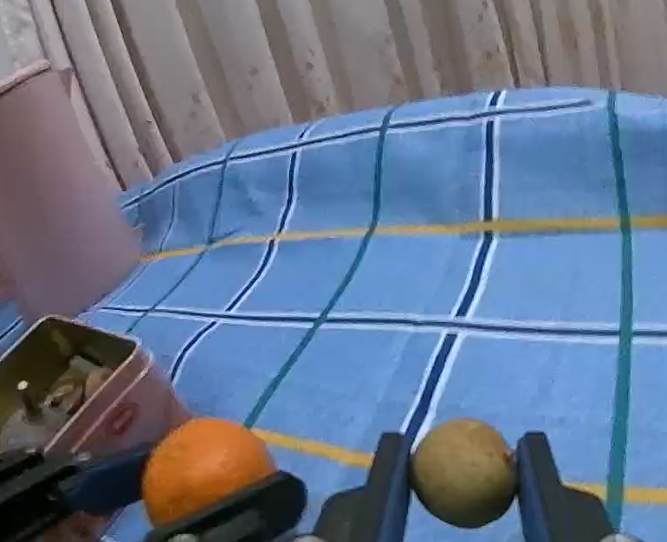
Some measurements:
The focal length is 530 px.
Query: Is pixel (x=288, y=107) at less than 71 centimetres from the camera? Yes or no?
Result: No
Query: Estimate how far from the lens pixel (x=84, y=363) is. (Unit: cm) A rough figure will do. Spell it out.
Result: Thirty-three centimetres
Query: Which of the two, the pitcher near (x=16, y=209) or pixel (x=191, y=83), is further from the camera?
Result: Pixel (x=191, y=83)
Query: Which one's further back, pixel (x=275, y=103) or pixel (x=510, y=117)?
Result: Pixel (x=275, y=103)
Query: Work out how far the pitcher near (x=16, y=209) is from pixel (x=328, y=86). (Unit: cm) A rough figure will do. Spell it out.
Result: Ninety-one centimetres
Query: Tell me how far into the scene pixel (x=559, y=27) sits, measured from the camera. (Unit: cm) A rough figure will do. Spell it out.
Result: One hundred thirty-nine centimetres
